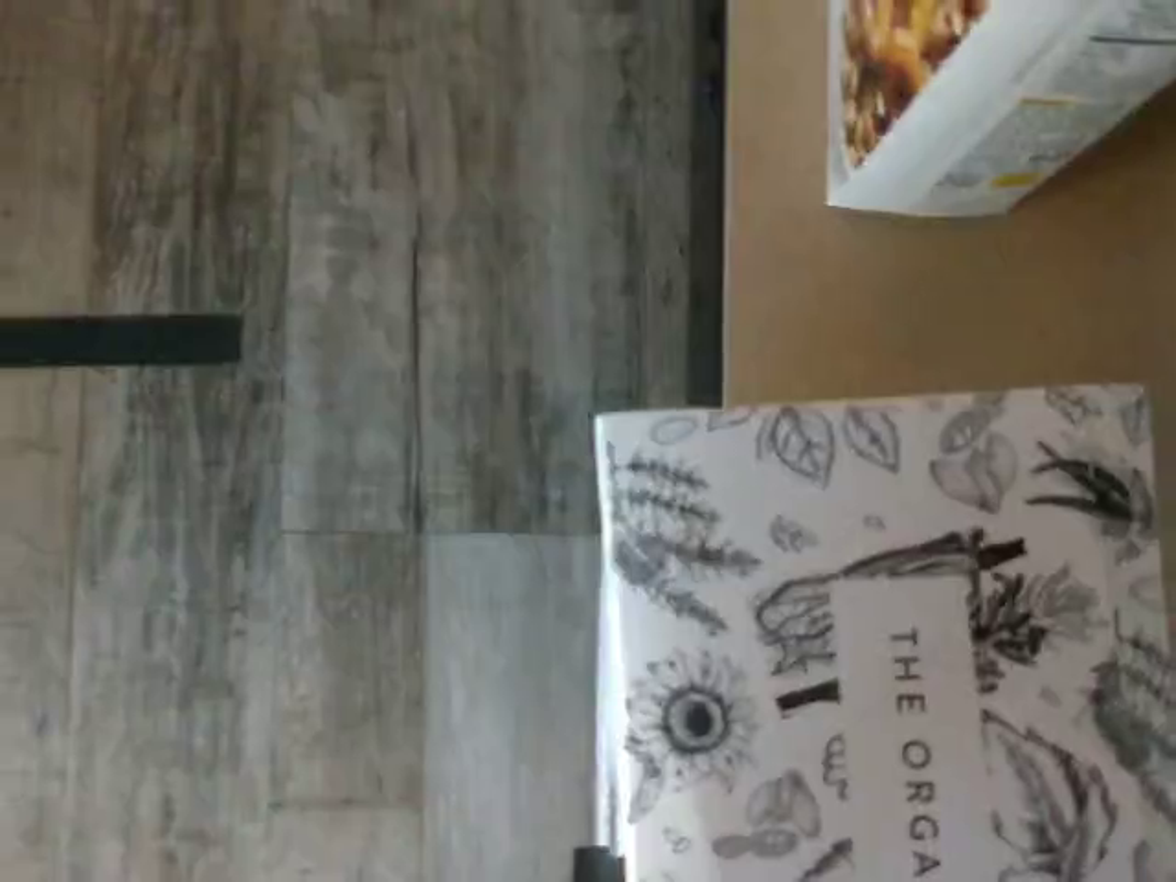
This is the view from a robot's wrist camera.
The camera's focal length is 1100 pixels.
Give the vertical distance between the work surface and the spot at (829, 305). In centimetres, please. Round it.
0 centimetres

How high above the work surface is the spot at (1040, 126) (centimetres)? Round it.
8 centimetres

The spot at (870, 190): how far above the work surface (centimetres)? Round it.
2 centimetres

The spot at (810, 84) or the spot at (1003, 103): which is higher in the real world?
the spot at (1003, 103)

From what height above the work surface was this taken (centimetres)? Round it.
34 centimetres

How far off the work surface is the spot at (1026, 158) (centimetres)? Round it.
5 centimetres

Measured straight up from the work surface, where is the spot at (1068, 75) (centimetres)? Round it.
10 centimetres

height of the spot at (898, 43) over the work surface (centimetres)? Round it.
8 centimetres

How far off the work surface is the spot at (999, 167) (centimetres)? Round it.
5 centimetres

